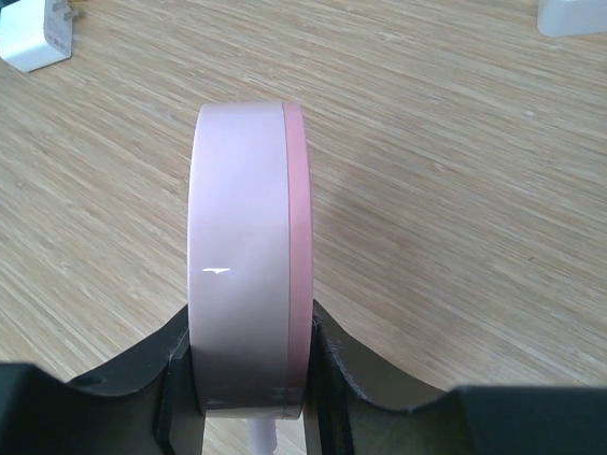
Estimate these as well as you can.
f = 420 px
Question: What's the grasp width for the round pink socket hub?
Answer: The round pink socket hub: about 1.1 inches.

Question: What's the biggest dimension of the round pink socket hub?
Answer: around 3.2 inches

